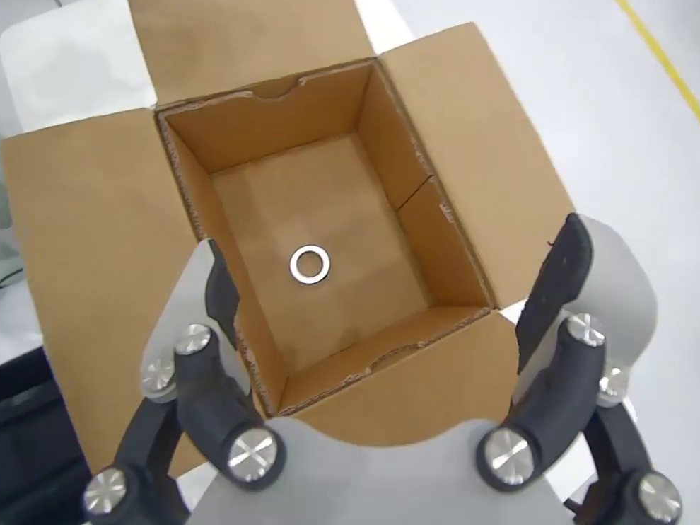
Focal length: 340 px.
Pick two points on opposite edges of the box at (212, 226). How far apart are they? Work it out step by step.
Physical span: about 47.5 cm
Edge pixels: (24, 259), (553, 169)
Span in pixels = sqrt((553 - 24)^2 + (259 - 169)^2) = 537 px
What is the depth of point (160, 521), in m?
0.060
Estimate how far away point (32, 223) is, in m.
0.249
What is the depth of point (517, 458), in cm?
5.4
